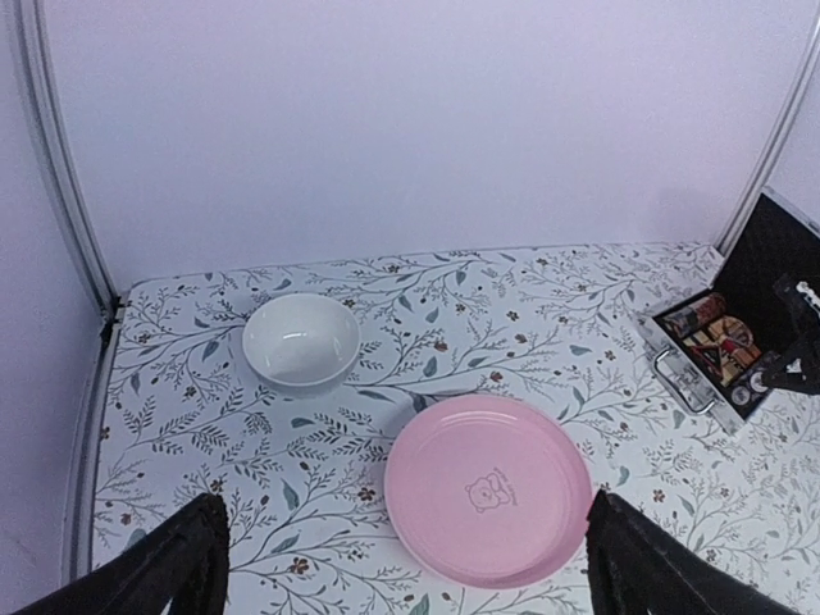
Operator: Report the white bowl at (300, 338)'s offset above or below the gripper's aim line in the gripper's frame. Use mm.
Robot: For the arm to point straight at the white bowl at (300, 338), its up/down shift in gripper coordinates is 144 millimetres down.
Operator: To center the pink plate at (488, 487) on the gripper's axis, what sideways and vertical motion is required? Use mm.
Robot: It's 76 millimetres right and 233 millimetres down in the gripper's frame.
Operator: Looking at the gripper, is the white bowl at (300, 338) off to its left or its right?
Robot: Should be left.
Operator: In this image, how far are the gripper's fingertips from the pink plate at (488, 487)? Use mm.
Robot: I'd put it at 320 millimetres.
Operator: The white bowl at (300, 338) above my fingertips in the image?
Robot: Yes.
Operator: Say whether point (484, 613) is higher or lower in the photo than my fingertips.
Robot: Point (484, 613) is lower in the photo.
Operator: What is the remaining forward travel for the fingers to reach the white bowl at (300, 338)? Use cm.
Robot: About 33 centimetres along the axis.
